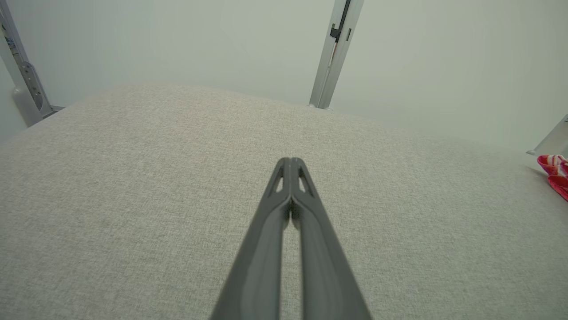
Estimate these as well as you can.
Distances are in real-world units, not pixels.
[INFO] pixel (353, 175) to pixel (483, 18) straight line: 74 centimetres
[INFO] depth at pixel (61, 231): 17 centimetres
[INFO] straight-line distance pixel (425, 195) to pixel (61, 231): 38 centimetres
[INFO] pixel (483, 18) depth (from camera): 61 centimetres
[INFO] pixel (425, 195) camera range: 27 centimetres
